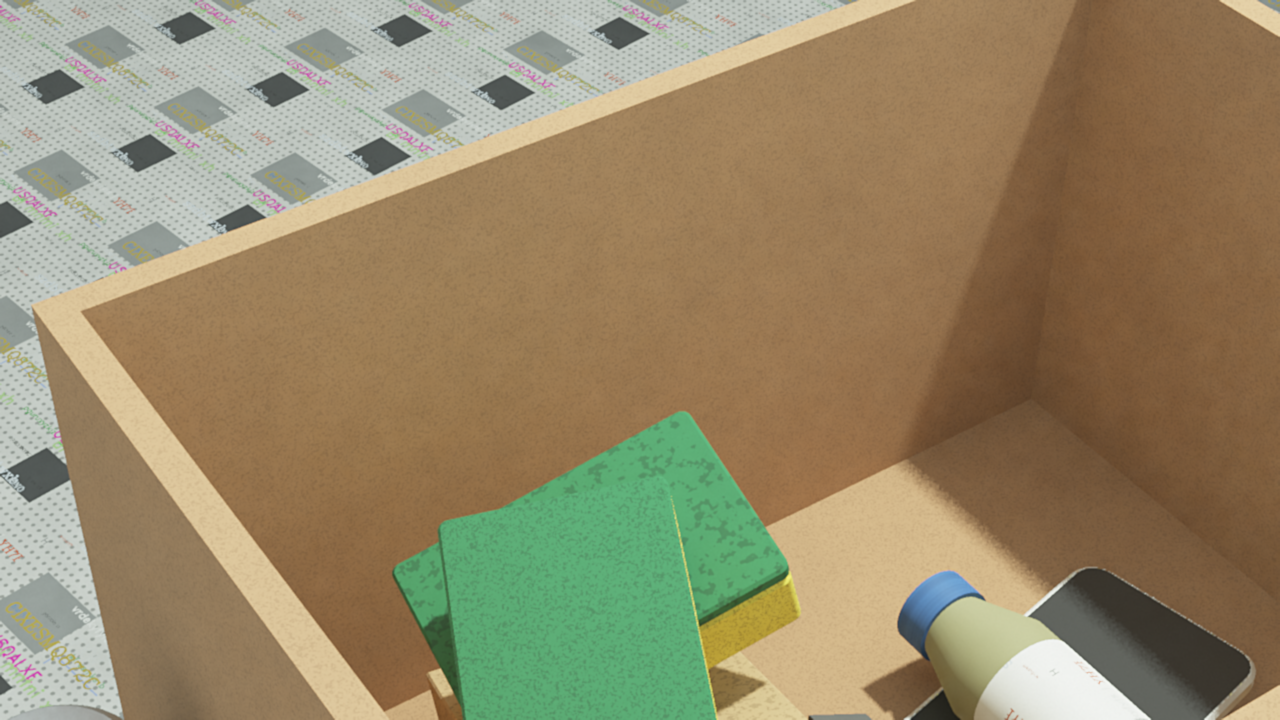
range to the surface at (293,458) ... 0.69 meters
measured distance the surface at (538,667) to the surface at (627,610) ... 0.03 meters
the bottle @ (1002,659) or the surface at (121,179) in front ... The bottle @ (1002,659)
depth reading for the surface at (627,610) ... 0.60 meters
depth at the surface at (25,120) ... 2.25 meters
